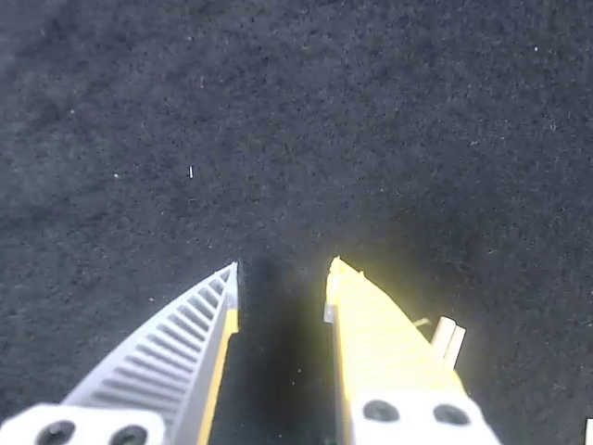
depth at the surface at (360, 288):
4.4 inches
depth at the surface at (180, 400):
3.1 inches
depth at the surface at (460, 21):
5.7 inches
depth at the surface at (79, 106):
4.8 inches
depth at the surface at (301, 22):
5.2 inches
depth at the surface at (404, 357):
3.5 inches
